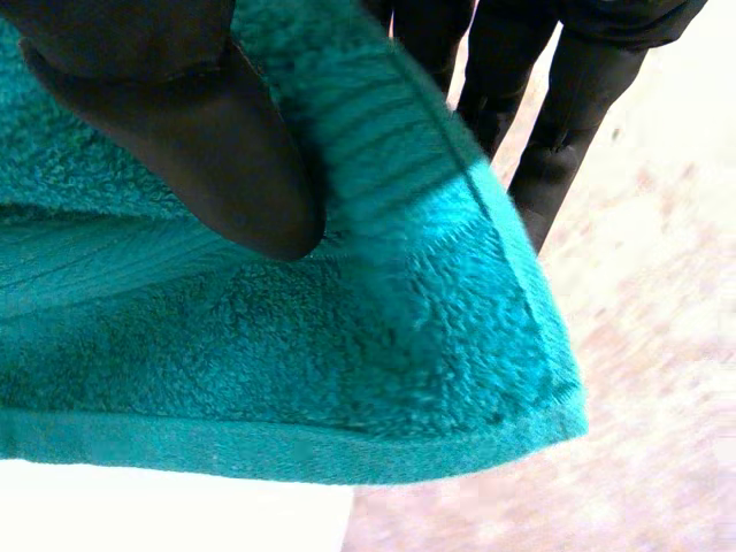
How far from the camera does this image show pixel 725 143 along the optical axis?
20.68 inches

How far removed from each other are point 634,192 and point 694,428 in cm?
35.3

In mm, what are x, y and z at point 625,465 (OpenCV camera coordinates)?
(384, 284, 660)

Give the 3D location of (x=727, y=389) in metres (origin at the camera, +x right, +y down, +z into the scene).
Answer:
(0.494, 0.159, 0.610)

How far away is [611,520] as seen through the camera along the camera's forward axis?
2.255 ft

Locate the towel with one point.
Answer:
[288, 357]

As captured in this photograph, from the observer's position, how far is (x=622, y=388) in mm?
631

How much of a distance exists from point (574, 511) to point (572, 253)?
41.3 centimetres

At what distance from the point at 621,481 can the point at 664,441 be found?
0.087m

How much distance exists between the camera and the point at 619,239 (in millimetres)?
574

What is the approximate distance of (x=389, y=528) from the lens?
68.4 centimetres

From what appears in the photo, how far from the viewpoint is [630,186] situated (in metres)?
0.551

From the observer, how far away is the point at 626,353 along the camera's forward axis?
617mm

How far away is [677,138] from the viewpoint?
0.527m

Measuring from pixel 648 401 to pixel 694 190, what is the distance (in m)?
0.295
